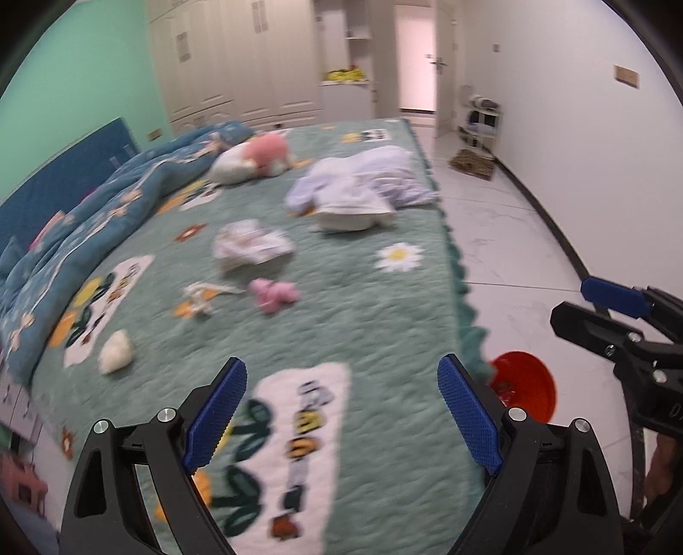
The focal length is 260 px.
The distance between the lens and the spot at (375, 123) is 111.0cm.
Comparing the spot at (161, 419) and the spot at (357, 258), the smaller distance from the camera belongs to the spot at (161, 419).
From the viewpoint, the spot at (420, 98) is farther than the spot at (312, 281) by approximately 282.6cm.
